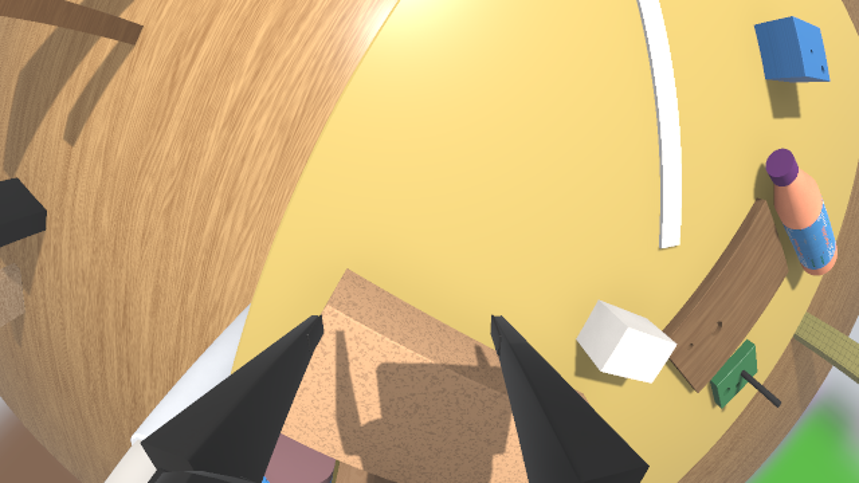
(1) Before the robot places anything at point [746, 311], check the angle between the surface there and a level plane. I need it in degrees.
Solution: 0
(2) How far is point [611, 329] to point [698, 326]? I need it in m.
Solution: 0.112
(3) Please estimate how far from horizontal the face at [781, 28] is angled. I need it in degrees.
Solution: 90
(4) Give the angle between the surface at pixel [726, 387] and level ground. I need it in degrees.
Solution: 2
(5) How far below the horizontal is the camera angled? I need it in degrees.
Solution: 74
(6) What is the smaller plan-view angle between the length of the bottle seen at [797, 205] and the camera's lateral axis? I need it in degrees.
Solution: 32
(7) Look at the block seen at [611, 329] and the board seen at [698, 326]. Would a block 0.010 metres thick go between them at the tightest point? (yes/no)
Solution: Yes
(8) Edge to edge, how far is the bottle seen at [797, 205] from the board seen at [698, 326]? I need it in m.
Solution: 0.008
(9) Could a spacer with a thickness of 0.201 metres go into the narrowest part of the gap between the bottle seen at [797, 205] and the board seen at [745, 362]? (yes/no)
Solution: No
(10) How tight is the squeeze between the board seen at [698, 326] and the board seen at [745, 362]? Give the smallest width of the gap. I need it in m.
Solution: 0.016
